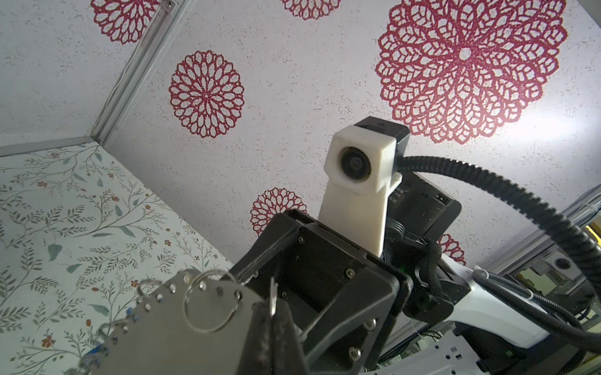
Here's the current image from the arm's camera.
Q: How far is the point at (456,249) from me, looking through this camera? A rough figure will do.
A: 72 centimeters
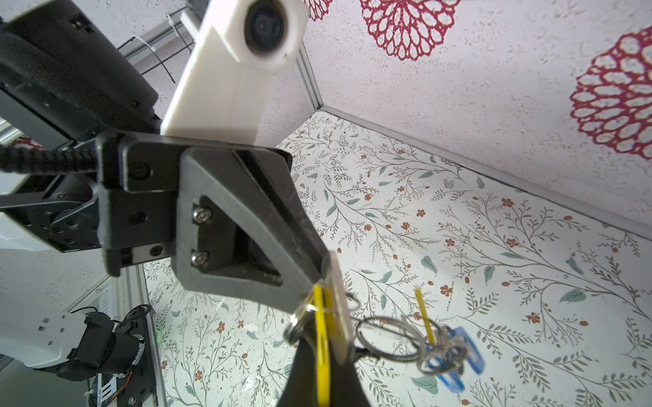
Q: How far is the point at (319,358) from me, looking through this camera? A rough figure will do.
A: 7 centimeters
